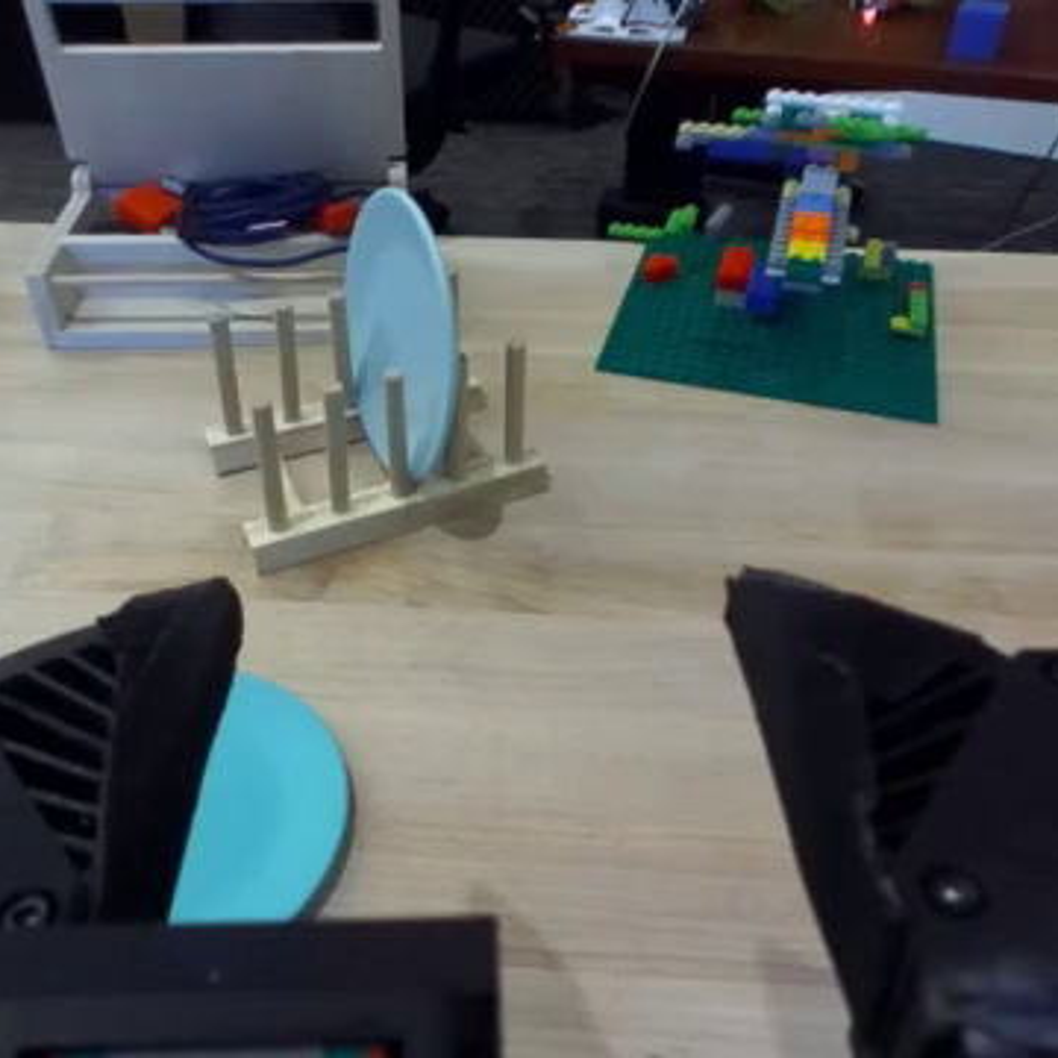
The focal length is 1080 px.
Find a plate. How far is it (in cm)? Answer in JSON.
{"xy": [401, 324], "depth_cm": 43.0}
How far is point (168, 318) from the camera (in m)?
0.549
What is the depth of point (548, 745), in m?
0.354
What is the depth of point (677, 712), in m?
0.365
